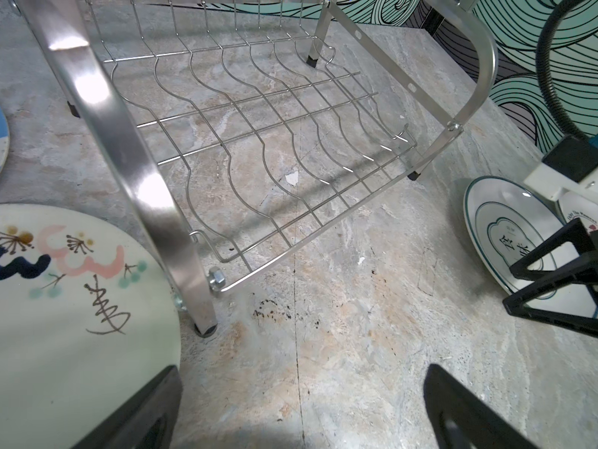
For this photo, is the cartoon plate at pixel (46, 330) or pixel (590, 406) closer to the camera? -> the cartoon plate at pixel (46, 330)
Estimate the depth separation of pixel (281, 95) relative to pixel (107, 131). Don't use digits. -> twenty-seven centimetres
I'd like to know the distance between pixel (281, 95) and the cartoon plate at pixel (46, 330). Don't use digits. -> thirty-two centimetres
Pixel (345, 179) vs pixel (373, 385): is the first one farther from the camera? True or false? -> true
